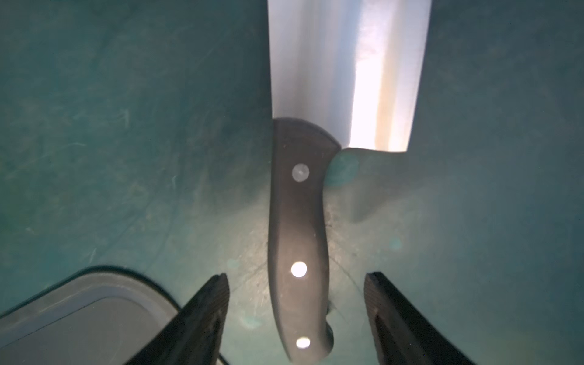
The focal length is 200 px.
Question: Determine whether point (x=178, y=49) is located at a distance greater than 5 centimeters from the camera.
Answer: Yes

Question: Tell me the distance from the camera to the knife at (x=300, y=196). Reply in plain English.
Answer: The distance between the lens and the knife at (x=300, y=196) is 8.6 centimeters.

Question: For this image, determine the depth of point (x=350, y=15). Reply in plain English.
Answer: Measured from the camera, point (x=350, y=15) is 8.0 centimeters away.

Question: Looking at this photo, is point (x=165, y=69) or point (x=400, y=257) farther from where the picture was taken? Reply in plain English.
Answer: Checking point (x=165, y=69) against point (x=400, y=257), the farther from the camera turns out to be point (x=400, y=257).

Question: Which has more distance from the camera: point (x=503, y=317) or point (x=297, y=290)? Reply in plain English.
Answer: Depth comparison of point (x=297, y=290) and point (x=503, y=317): the farther is point (x=503, y=317).

Question: Is it more than 8.9 centimeters from the camera to point (x=440, y=281)?
Answer: Yes

Question: Using depth, how far is point (x=178, y=49) from point (x=165, y=69)? Reply in plain English.
Answer: The 3D distance between point (x=178, y=49) and point (x=165, y=69) comes to 1.1 centimeters.

